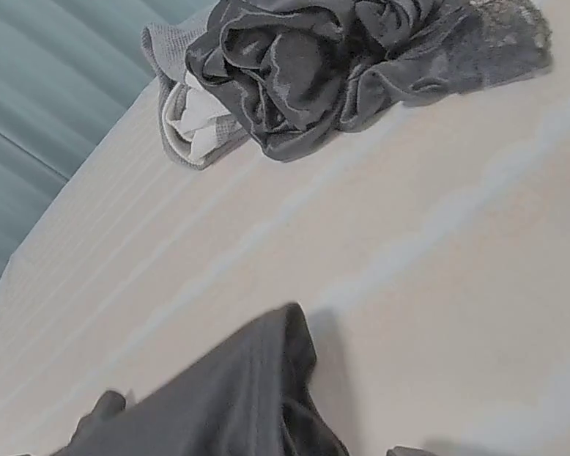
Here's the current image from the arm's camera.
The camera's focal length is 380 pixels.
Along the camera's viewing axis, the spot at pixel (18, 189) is 142.7 cm out.
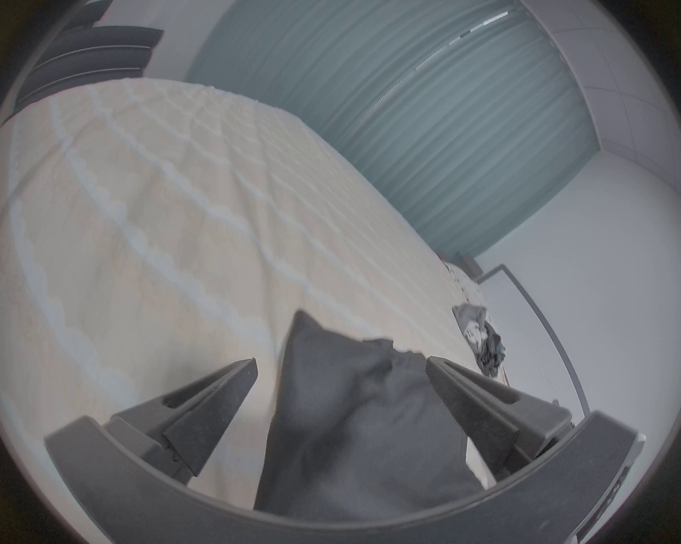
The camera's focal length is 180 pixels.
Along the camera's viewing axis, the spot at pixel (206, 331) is 9.1 cm out.
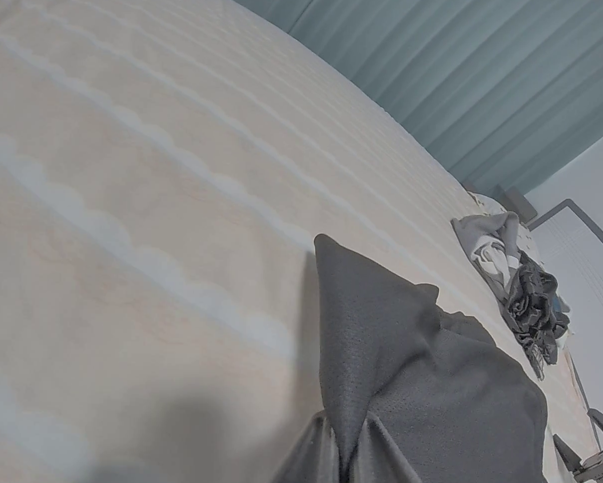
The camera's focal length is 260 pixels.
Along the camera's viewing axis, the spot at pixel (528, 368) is 30.1 cm out.
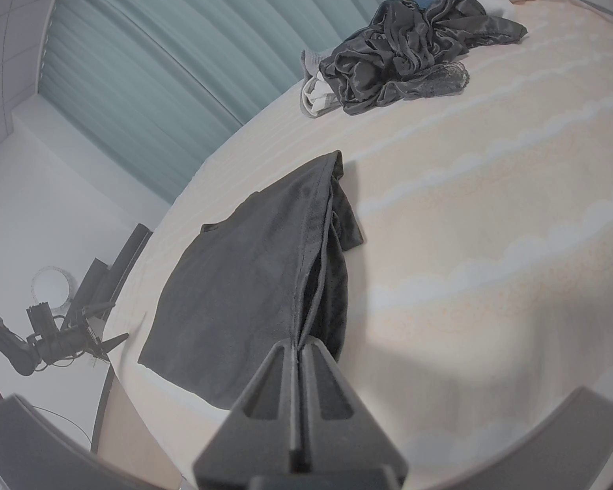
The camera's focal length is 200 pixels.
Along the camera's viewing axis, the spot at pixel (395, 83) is 19.0 cm out.
